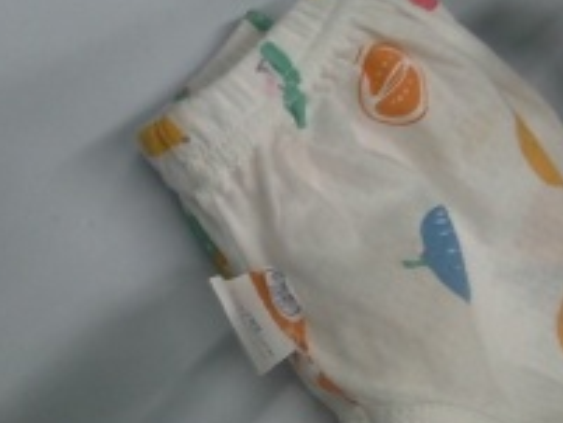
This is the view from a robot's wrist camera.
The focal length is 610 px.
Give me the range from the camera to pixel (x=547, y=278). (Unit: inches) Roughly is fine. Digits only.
8

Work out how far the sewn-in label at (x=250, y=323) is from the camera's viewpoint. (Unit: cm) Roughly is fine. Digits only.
14

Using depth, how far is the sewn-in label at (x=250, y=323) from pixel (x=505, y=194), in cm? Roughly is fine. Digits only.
10

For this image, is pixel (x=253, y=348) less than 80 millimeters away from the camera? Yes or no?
No.

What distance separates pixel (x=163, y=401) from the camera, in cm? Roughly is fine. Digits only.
14

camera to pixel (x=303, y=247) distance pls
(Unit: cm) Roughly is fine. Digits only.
15

